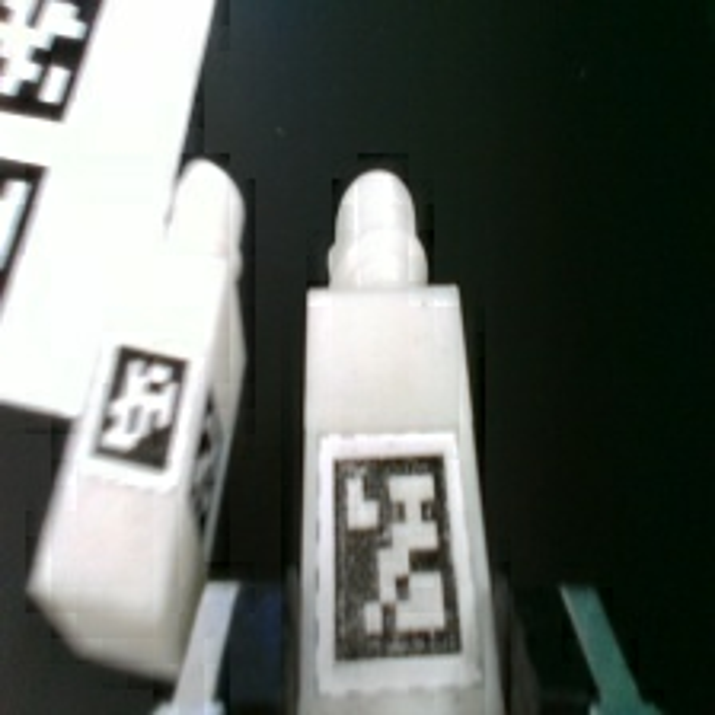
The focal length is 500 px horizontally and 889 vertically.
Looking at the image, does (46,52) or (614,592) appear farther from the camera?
(46,52)

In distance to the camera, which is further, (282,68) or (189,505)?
(282,68)

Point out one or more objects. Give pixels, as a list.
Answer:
- white leg (391, 480)

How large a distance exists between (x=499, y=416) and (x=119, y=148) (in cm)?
15.2

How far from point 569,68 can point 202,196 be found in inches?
6.66

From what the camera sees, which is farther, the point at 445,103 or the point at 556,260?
the point at 445,103

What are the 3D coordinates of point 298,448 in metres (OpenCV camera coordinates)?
(-0.020, 0.017, 0.160)

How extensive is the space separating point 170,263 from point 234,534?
48mm

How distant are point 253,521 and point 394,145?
105 mm

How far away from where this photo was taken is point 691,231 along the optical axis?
20.3 cm

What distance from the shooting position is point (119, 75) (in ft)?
0.676

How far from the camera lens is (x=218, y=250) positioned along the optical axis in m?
0.153

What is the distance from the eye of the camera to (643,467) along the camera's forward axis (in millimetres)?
167

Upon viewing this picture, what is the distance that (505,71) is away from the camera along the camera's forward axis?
22.8 centimetres

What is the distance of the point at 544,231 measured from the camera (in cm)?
19.8

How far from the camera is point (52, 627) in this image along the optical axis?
13.8 cm

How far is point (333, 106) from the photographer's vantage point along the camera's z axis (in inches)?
8.34

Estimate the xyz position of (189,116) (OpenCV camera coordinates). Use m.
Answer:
(-0.069, -0.053, 0.203)
